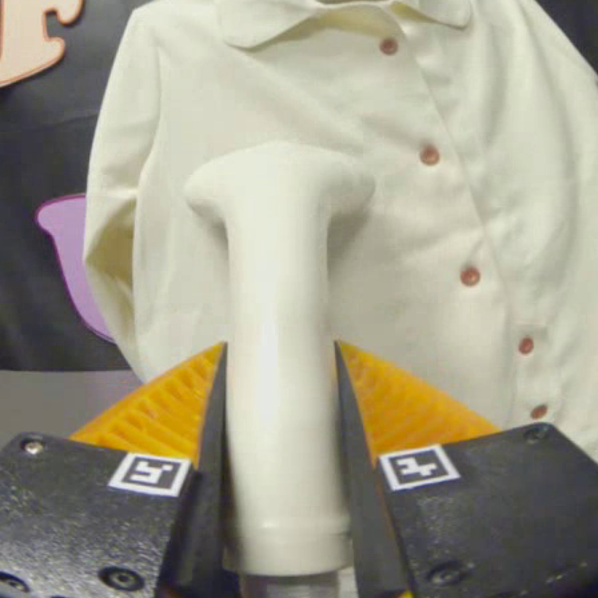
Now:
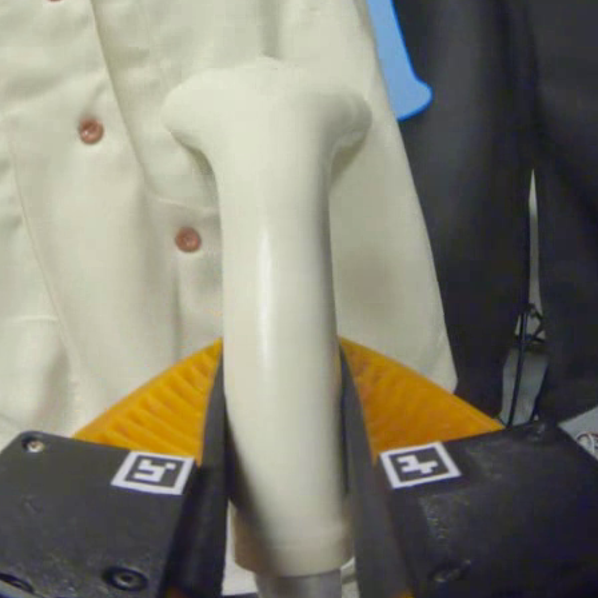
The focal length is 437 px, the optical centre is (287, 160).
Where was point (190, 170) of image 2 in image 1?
[533, 297]
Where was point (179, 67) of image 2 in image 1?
[526, 219]
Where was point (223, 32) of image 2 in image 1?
[549, 188]
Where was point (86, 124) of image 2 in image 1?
[469, 268]
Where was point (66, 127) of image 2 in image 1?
[455, 271]
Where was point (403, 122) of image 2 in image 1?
hidden
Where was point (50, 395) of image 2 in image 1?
hidden
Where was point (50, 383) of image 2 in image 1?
hidden
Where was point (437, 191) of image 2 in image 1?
out of view
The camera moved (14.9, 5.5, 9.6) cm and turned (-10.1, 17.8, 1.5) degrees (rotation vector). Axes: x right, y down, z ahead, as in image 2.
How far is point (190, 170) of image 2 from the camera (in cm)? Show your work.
In image 1: (533, 297)
Lens distortion: too large to triangulate
Depth by eye: about 24.6 cm
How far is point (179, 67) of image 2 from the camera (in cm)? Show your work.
In image 1: (526, 219)
Lens distortion: too large to triangulate
Depth by eye: about 25.1 cm
